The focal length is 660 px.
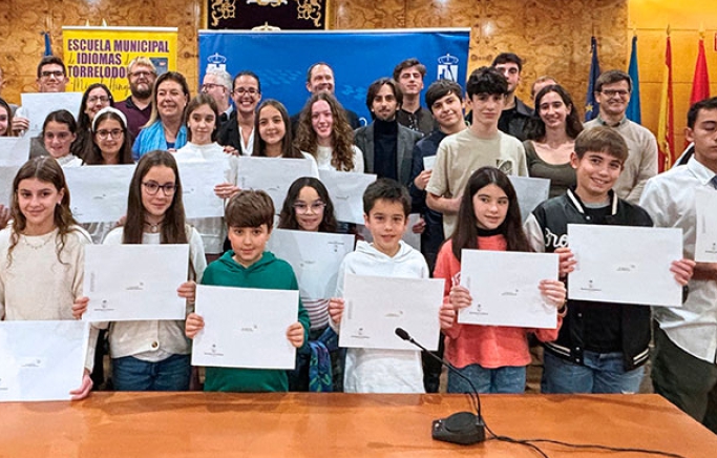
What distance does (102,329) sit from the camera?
8.21 ft

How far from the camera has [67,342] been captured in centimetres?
201

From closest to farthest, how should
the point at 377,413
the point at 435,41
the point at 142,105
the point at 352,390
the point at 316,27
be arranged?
the point at 377,413 < the point at 352,390 < the point at 142,105 < the point at 435,41 < the point at 316,27

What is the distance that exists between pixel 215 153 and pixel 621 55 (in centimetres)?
629

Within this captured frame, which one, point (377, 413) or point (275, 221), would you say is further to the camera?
point (275, 221)

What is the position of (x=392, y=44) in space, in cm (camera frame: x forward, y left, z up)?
(628, -31, 174)

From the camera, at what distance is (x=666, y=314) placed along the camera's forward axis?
2.69 metres

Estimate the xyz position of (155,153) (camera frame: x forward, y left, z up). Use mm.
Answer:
(2479, 770, 285)

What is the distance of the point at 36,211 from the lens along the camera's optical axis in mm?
2219

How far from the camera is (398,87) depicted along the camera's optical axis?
3.78 metres

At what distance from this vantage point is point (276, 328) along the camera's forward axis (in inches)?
80.2

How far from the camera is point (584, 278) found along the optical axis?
7.58 feet

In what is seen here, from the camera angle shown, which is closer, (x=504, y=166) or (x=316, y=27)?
(x=504, y=166)

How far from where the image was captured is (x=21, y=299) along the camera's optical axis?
7.20 feet

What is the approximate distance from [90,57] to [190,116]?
13.7ft

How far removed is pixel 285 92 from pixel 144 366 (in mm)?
4478

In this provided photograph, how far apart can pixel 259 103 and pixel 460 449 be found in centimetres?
245

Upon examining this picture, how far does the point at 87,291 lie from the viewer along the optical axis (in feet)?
6.90

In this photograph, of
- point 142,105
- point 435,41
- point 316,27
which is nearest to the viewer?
point 142,105

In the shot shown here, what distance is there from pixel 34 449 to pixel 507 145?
2.33m

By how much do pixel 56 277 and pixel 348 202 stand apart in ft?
4.28

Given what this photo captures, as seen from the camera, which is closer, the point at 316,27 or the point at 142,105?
the point at 142,105

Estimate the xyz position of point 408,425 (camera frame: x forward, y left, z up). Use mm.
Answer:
(1862, -138, -544)
